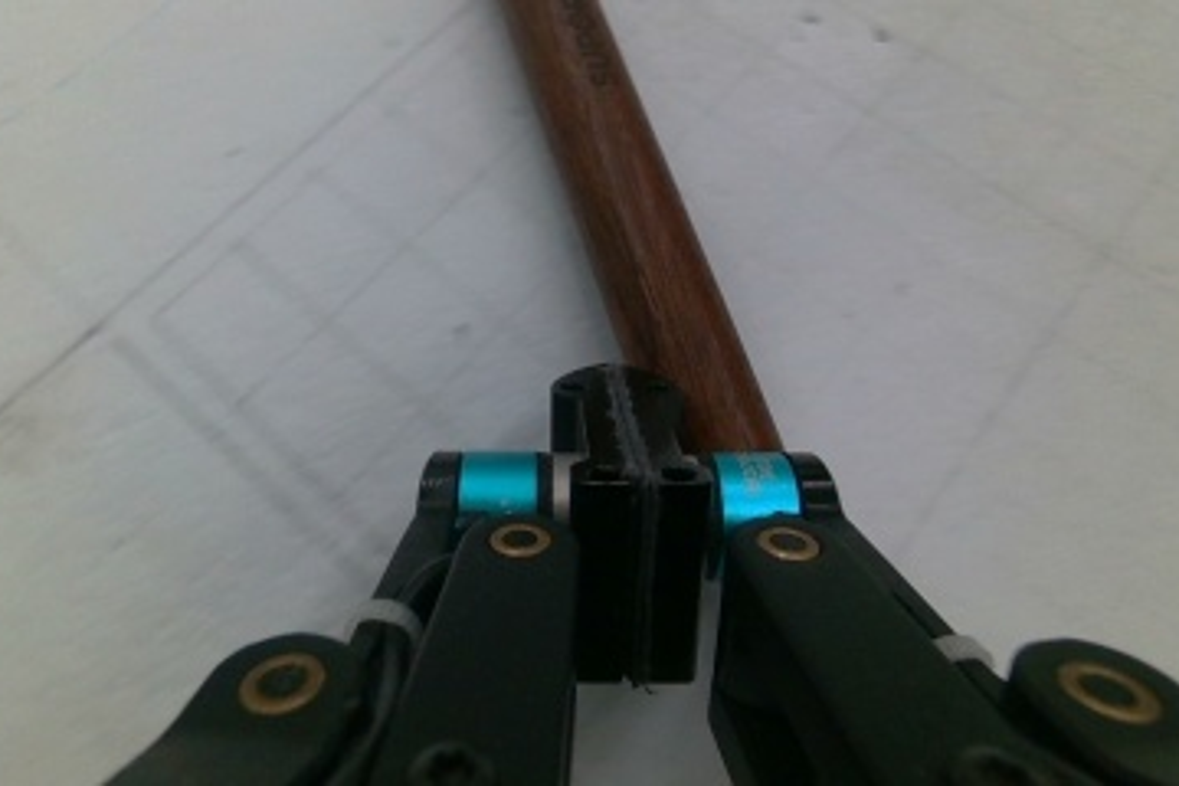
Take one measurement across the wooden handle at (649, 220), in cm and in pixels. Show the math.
Physical size: about 1.4 cm
Endpoints: (589, 246), (683, 207)
Size in the image = sqrt((683 - 589)^2 + (246 - 207)^2) = 102 px
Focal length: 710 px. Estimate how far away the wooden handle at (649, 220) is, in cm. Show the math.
Depth = focal length * physical size / size in the image = 710 * 1.4 / 102 = 9.7 cm
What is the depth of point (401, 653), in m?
0.06
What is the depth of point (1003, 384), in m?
0.12
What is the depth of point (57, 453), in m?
0.12
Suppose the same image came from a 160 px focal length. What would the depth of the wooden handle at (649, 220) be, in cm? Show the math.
Depth = focal length * physical size / size in the image = 160 * 1.4 / 102 = 2.2 cm
